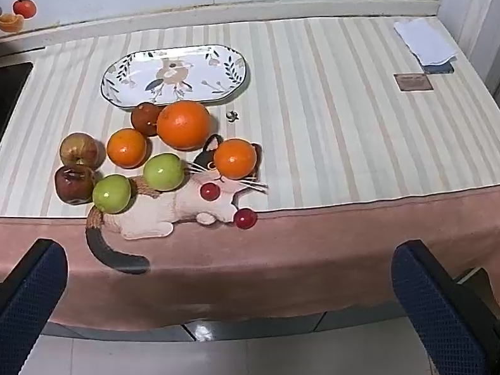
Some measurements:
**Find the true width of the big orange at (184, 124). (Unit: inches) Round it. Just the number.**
3

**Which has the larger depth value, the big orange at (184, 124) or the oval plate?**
oval plate

